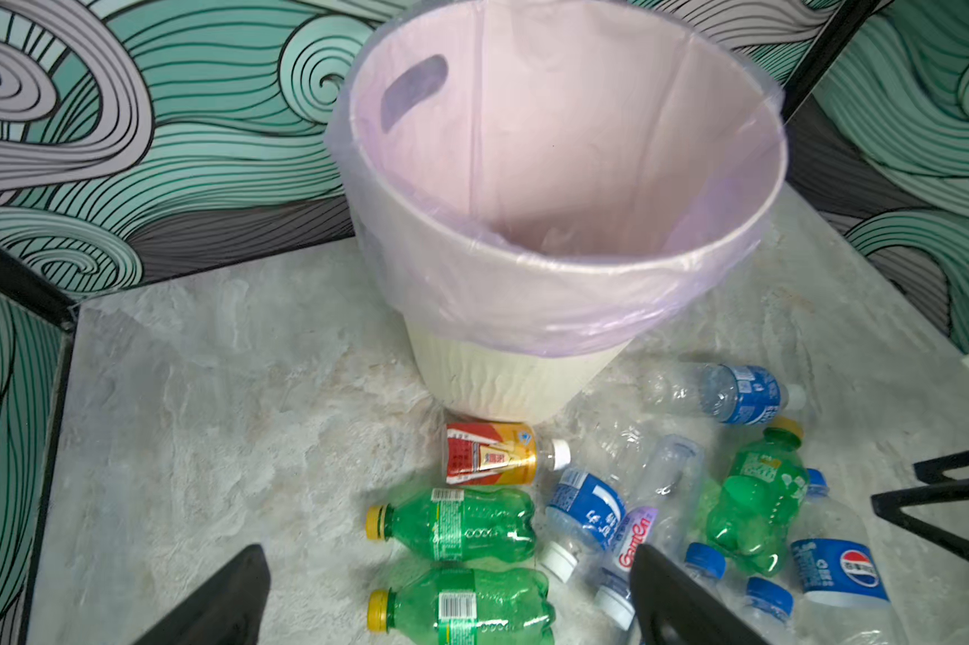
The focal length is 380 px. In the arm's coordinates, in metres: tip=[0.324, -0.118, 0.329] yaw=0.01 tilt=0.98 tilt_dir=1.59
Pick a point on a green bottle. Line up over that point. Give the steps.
Green bottle: at (466, 611)
Going straight down, the gripper lands at: (447, 570)
Error right in the image ≈ 0.016 m
Error up in the image ≈ -0.029 m
Image right, in the arm's axes = (cos(yaw), sin(yaw)) = (cos(0.01), sin(0.01)) = (1.000, 0.010)
Image up, in the arm's axes = (-sin(yaw), cos(yaw)) = (-0.010, 1.000)
Move = error right × image right + error up × image up = 0.016 × (1.000, 0.010) + (-0.029) × (-0.010, 1.000) = (0.016, -0.029) m
Goal = tip + move = (0.324, -0.118) + (0.016, -0.029) = (0.340, -0.147) m
Distance to move = √(0.016² + (-0.029)²) = 0.033 m
Lined up already (within 0.02 m)? 0.033 ≥ 0.02, so no
